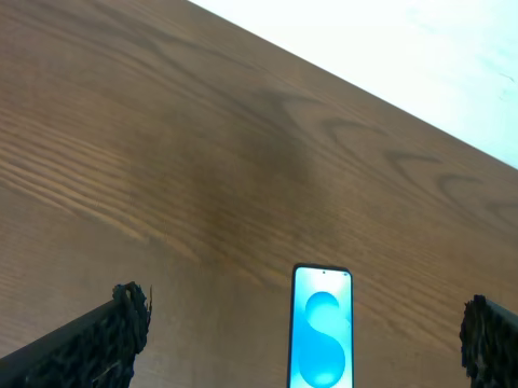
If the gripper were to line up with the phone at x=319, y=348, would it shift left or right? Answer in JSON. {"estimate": "right"}
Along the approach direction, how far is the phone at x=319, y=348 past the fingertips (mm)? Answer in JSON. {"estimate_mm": 203}
